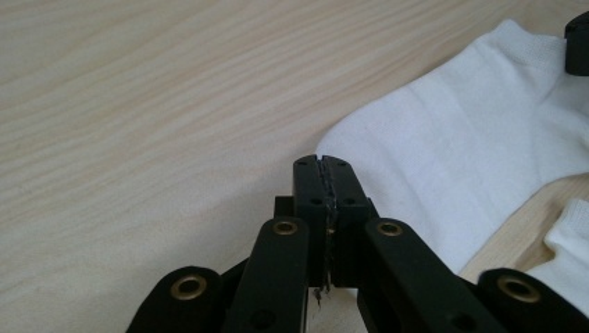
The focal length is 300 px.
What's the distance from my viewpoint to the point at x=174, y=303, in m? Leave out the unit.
0.055
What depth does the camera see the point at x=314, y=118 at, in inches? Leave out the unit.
6.2
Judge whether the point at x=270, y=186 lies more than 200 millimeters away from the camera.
nope
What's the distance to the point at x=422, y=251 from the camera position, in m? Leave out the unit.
0.064
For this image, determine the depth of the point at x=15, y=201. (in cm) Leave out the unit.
11.9
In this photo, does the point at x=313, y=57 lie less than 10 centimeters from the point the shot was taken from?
nope
